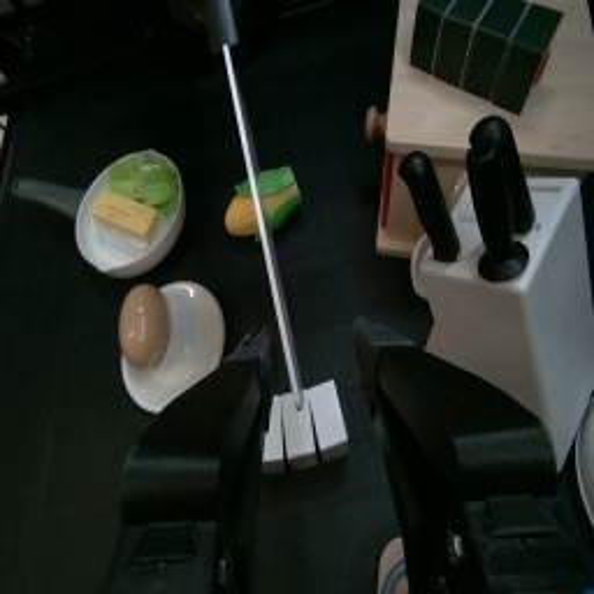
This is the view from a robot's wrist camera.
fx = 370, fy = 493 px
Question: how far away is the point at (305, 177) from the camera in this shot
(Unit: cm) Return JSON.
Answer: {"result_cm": 39.1}

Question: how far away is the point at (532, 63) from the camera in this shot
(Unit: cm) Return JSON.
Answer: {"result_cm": 22.4}

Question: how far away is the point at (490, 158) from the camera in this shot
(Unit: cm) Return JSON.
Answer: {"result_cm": 15.8}

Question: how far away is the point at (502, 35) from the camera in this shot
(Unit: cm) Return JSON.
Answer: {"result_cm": 22.9}

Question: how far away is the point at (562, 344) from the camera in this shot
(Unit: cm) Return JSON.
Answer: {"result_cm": 21.2}

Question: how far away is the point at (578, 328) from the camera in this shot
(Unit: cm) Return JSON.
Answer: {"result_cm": 22.5}

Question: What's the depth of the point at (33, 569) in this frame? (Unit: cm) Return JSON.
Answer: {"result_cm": 28.4}

